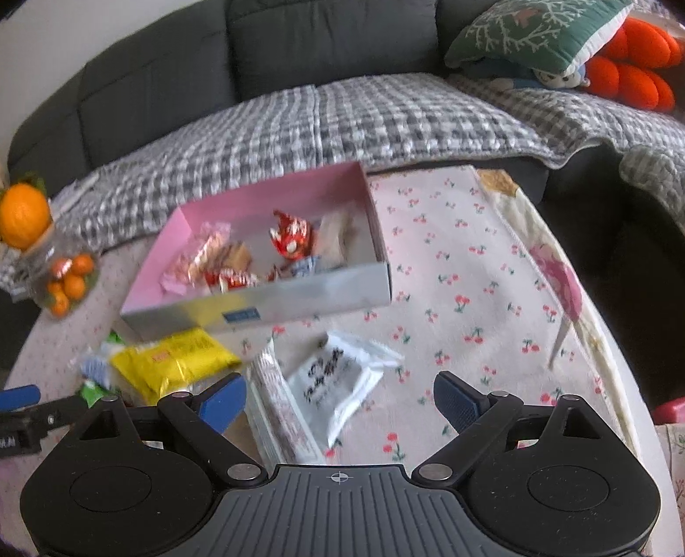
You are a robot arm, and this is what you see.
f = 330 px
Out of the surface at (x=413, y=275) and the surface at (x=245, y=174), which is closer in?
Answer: surface at (x=413, y=275)
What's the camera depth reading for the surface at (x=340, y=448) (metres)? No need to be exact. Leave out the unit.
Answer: 0.18
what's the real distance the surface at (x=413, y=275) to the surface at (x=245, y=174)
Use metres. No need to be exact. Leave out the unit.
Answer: 0.27
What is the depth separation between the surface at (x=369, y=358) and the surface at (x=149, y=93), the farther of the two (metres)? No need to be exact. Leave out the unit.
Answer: 0.53
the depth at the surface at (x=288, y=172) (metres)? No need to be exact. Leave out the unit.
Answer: 0.41
